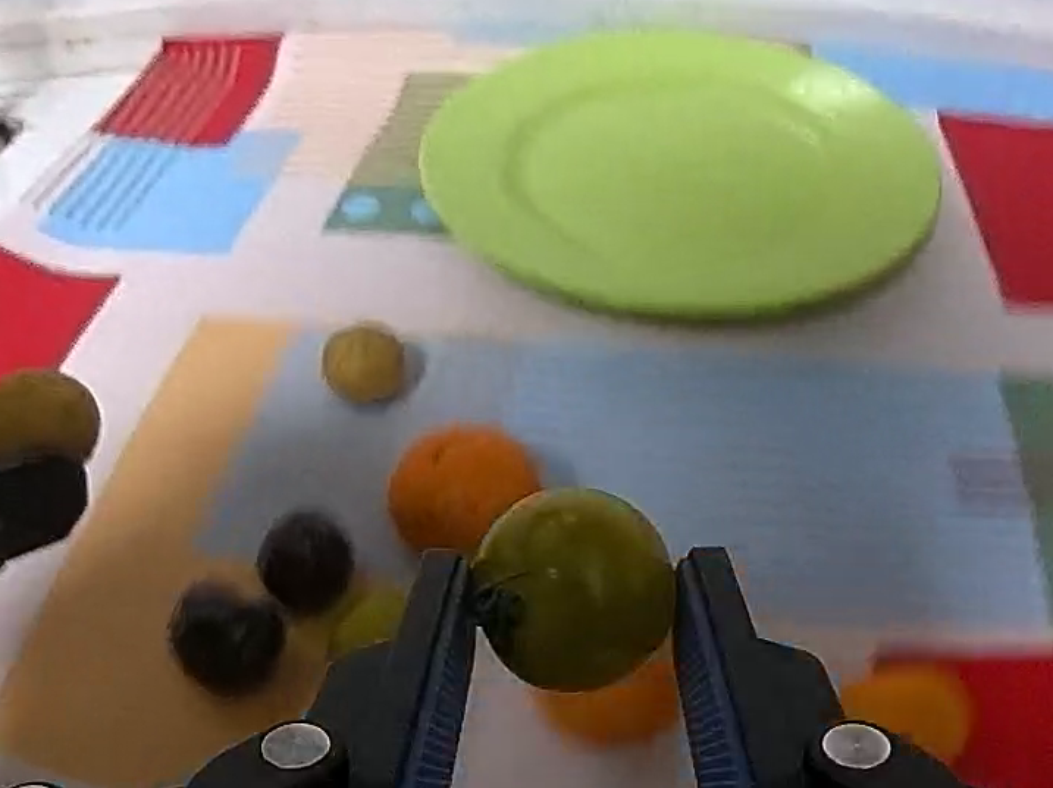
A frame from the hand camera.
1. Is the green tomato-like fruit at pixel x=579, y=605's width under 1 cm? Write 1 for yes and 0 for no.
0
2. Distance of the green tomato-like fruit at pixel x=579, y=605 relative to the green plate at pixel x=855, y=206 (centimeters)? Round it. Tell me briefly.
Around 28 cm, point to point.
3. Is it the orange at pixel x=458, y=484 or the green plate at pixel x=855, y=206 that's closer to the camera? Answer in a sentence.
The orange is closer.
4. Depth estimate for the green tomato-like fruit at pixel x=579, y=605, please. Use centimeters. Round it. Tell me briefly.
Approximately 11 cm.
